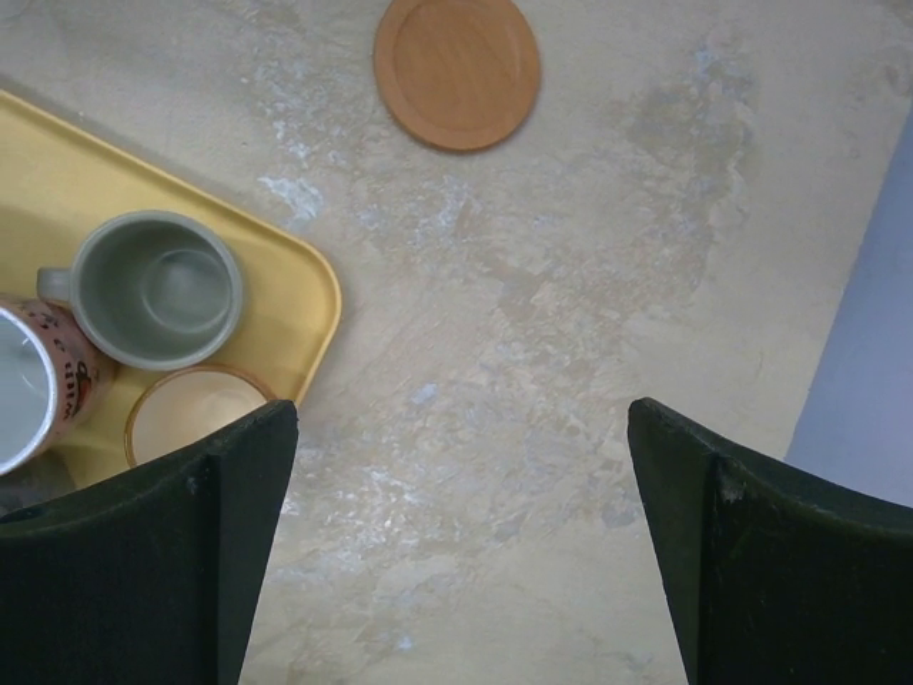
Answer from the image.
### Assuming camera axes x right, y down, z forward, what's the position vector of the grey cup with respect to the gripper fingertips, in inches?
-5.9, -1.8, 4.8

